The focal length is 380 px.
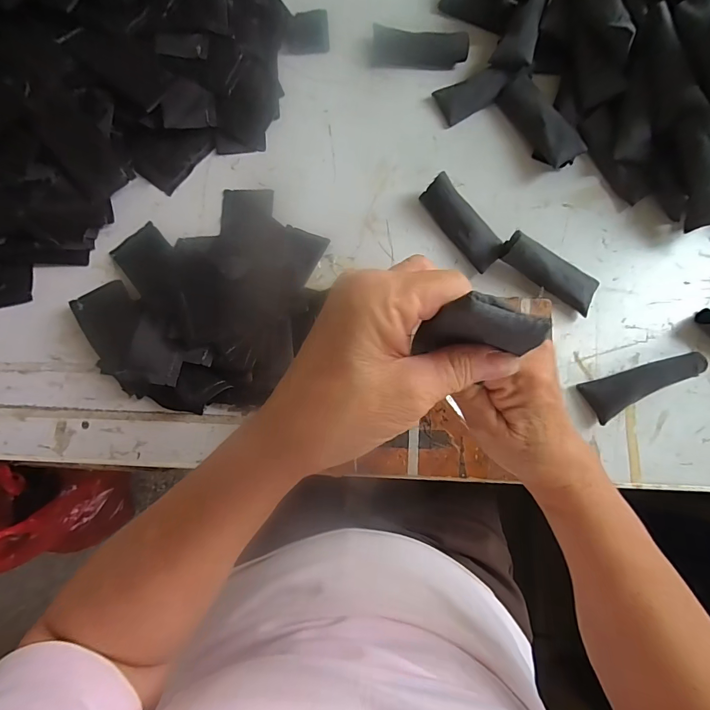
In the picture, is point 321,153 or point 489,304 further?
point 321,153

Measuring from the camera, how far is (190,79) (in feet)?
1.312

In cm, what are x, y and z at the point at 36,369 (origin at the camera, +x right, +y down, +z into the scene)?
(-33.1, 1.5, 39.6)

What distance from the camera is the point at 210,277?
1.249 ft

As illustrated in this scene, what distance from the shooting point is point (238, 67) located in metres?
0.411

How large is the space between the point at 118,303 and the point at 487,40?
51.6 centimetres

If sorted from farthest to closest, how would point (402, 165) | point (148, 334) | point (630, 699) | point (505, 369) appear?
1. point (402, 165)
2. point (148, 334)
3. point (630, 699)
4. point (505, 369)

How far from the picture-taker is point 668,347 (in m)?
0.387

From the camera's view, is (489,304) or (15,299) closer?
(489,304)

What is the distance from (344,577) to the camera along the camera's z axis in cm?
31.4

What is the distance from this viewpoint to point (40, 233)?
39.9 cm

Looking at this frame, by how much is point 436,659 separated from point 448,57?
57.7 centimetres

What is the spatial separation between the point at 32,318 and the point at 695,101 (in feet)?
2.254

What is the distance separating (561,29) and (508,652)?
0.612 metres

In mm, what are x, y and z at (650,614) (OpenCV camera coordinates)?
(165, 145, 213)

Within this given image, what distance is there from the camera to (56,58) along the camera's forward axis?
1.271 feet

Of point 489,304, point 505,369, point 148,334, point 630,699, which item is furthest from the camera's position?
point 148,334

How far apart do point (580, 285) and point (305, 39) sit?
42.0 centimetres

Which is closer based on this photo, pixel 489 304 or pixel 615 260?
pixel 489 304

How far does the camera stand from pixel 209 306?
365 mm

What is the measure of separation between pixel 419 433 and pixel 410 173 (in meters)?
0.283

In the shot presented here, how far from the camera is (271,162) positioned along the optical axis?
1.394 ft

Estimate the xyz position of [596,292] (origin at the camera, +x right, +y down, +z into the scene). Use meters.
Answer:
(0.249, -0.065, 0.394)
